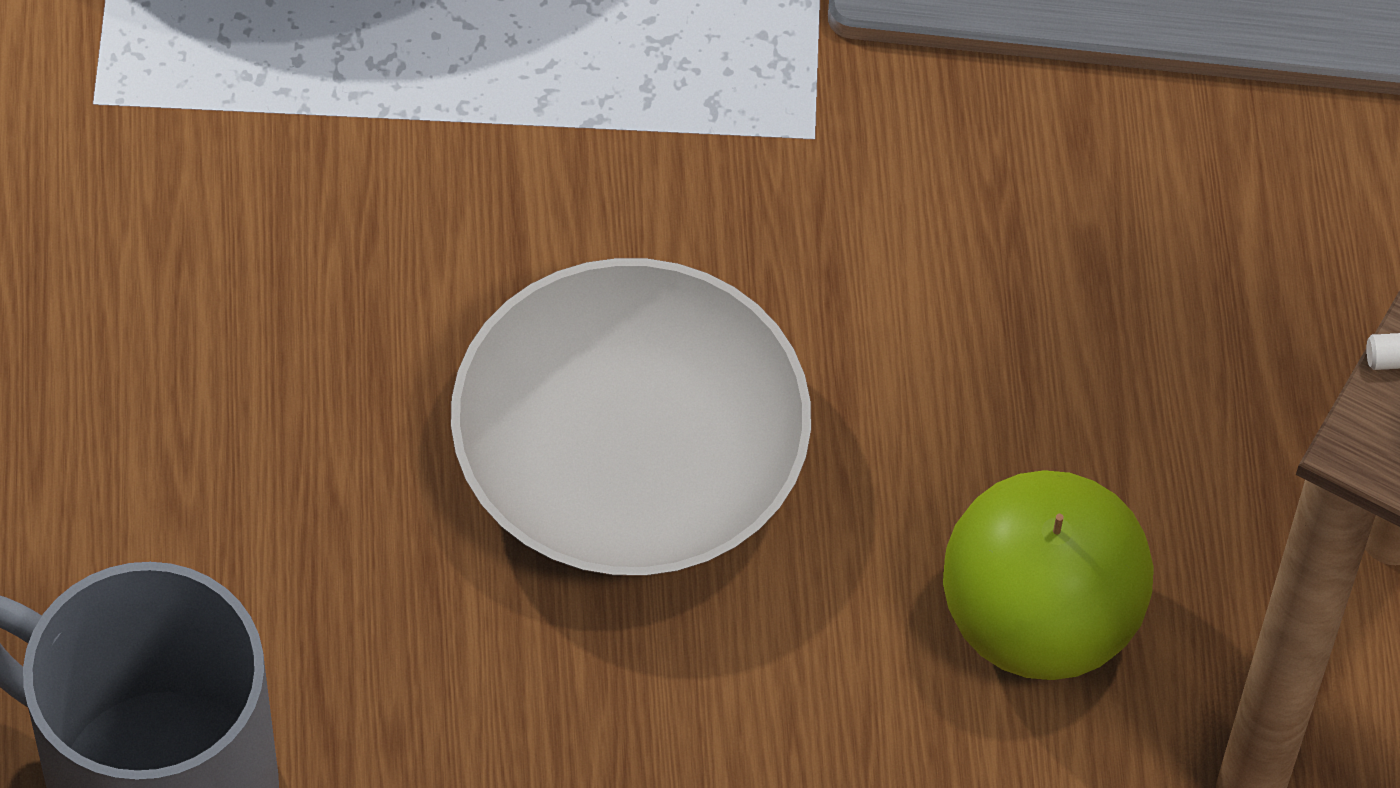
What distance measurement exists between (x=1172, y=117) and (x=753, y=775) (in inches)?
11.86

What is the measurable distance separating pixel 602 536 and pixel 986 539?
139 millimetres

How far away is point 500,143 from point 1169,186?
0.785 feet

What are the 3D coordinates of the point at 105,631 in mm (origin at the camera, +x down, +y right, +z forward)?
(77, -192, 1562)

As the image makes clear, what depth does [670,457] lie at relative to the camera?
1.660 m

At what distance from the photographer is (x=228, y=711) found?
1610 millimetres

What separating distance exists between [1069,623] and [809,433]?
0.393 ft

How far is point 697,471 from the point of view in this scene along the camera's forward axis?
1657 millimetres

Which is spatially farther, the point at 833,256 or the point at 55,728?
the point at 833,256

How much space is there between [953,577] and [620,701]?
12.0 centimetres

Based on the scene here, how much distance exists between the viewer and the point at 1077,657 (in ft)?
5.213

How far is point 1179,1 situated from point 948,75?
0.088m

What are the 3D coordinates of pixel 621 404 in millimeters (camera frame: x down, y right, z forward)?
(4, -27, 1669)

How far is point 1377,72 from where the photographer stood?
1.733 m

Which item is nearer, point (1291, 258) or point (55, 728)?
point (55, 728)

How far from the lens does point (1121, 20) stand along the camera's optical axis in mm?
1741

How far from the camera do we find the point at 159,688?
160.9 centimetres

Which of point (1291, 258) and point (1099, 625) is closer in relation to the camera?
point (1099, 625)

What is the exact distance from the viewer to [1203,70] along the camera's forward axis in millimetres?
1740

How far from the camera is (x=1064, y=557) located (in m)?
1.578

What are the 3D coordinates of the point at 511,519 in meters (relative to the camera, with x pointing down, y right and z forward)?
(0.042, -0.064, 1.627)
